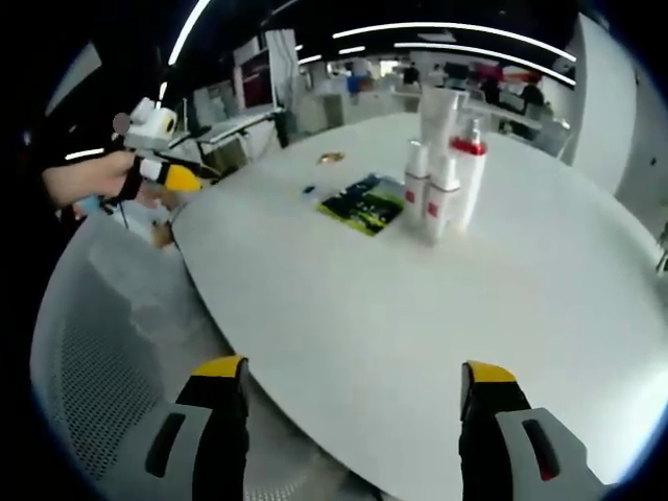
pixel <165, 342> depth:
21cm
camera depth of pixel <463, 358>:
17cm
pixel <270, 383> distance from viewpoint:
17cm
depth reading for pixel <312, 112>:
295cm
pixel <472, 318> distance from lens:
19cm
